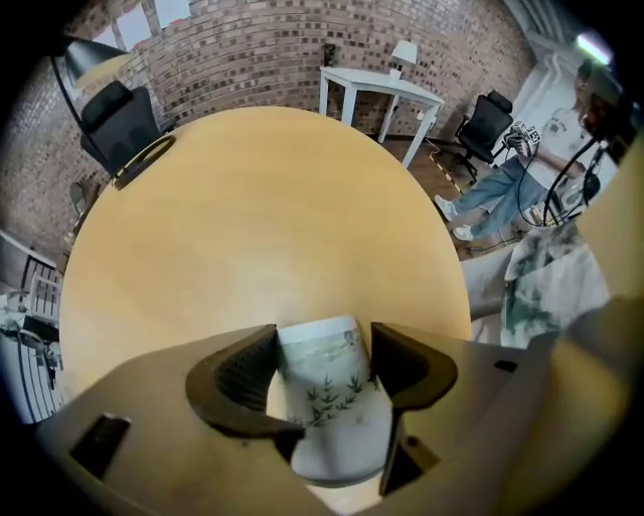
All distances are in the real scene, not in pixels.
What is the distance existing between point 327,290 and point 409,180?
0.194m

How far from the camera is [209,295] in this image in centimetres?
11.9

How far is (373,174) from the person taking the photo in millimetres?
188

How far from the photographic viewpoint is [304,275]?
5.18 inches

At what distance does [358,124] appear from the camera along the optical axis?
1271 millimetres

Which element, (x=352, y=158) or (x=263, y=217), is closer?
(x=263, y=217)

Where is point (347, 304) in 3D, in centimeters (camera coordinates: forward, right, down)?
(12.3, 2.1, 4.2)

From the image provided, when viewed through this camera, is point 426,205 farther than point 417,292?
Yes

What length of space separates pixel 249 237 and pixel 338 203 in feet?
0.337

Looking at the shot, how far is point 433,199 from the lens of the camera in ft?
4.044

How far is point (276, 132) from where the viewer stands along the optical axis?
0.748ft

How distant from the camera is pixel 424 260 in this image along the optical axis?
0.142 m

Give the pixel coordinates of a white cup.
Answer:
[324, 398]

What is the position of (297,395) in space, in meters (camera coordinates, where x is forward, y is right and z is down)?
(0.060, -0.013, 0.071)

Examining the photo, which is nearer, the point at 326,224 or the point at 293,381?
the point at 293,381

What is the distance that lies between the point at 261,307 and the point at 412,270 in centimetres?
14.5

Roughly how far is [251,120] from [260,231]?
31.5cm

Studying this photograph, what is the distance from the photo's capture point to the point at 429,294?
12.8 cm
